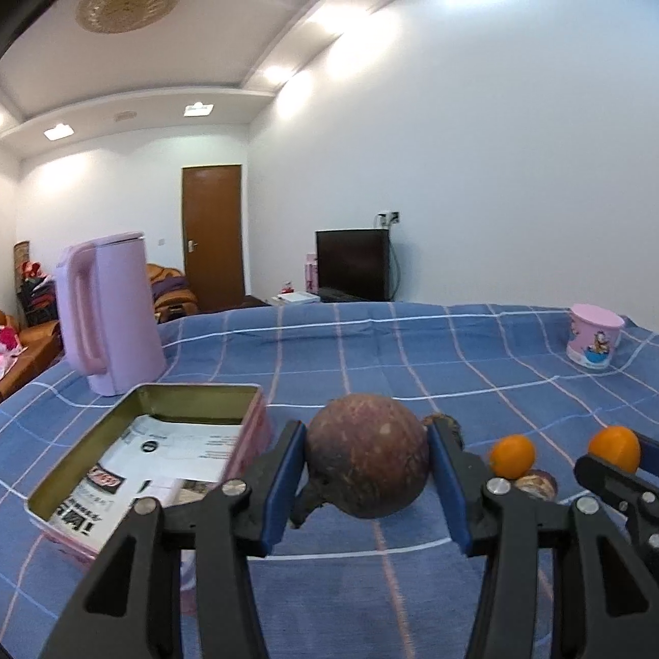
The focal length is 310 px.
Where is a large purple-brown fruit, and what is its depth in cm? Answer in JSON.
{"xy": [367, 446], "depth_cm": 9.5}
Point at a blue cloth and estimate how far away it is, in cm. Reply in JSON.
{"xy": [333, 596], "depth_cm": 13.1}
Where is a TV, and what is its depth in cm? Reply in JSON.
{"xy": [353, 258], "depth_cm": 189.4}
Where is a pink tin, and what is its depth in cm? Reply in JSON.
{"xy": [597, 327], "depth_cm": 38.6}
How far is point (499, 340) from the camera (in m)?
0.479
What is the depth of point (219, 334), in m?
0.454
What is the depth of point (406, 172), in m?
1.553
